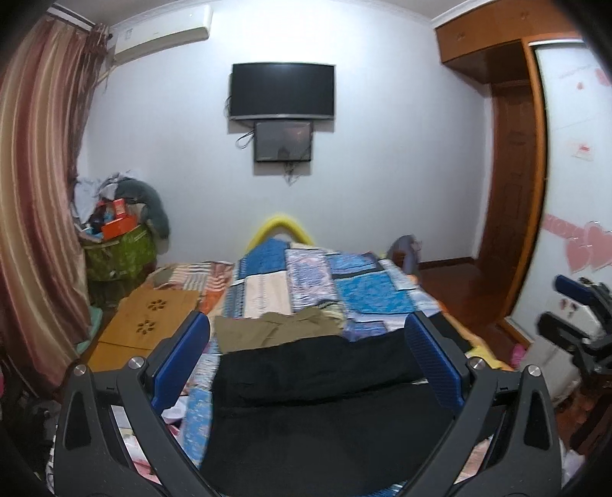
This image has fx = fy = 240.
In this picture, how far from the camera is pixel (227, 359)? 0.48m
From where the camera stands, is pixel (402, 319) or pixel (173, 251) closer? pixel (402, 319)
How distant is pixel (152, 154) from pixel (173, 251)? 0.79m
